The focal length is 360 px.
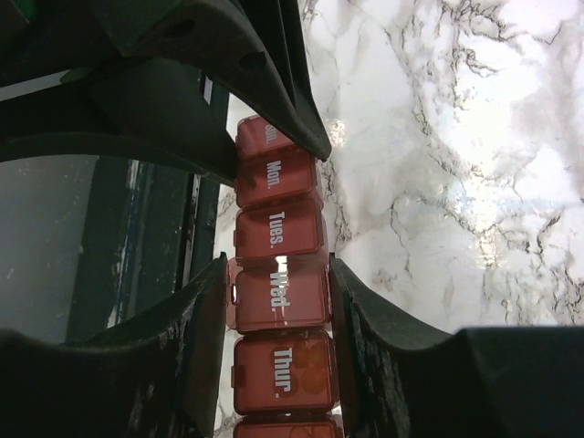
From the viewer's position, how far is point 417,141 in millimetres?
256

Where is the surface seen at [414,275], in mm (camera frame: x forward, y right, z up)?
(238, 80, -36)

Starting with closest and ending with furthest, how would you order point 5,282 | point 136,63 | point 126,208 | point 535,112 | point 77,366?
point 77,366 → point 136,63 → point 535,112 → point 126,208 → point 5,282

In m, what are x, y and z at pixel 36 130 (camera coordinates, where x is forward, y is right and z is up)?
(0.101, -0.074, 0.026)

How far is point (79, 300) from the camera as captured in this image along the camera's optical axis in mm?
345

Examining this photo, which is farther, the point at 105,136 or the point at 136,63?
the point at 136,63

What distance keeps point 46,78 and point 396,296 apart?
0.711 feet

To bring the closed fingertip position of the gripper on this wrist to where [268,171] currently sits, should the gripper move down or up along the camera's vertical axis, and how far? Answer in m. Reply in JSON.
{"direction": "up", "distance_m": 0.043}

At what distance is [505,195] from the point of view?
22.7 centimetres

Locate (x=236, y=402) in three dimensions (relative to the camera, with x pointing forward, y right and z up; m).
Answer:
(0.126, -0.020, -0.064)

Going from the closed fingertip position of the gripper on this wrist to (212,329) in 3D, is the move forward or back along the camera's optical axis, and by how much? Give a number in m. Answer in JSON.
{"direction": "back", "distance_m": 0.038}

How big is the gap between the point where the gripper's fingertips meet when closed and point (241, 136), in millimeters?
77

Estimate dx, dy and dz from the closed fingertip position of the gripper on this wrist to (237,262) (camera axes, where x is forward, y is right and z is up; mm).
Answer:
(4, -18, 2)

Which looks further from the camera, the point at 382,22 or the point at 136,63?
the point at 382,22

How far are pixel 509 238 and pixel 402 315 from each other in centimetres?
17.1

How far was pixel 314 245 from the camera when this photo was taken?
0.481 feet

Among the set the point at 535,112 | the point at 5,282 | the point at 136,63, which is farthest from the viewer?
the point at 5,282

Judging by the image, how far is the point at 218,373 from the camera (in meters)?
0.124

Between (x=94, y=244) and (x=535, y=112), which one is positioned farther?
(x=94, y=244)

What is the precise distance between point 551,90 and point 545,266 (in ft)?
0.376

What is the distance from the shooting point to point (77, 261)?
0.359 m

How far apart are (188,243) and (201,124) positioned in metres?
0.176

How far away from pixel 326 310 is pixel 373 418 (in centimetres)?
6.3

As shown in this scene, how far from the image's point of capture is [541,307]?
0.207 meters

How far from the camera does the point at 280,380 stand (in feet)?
0.411

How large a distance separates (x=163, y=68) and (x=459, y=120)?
19.5cm

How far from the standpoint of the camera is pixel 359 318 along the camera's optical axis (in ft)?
0.285
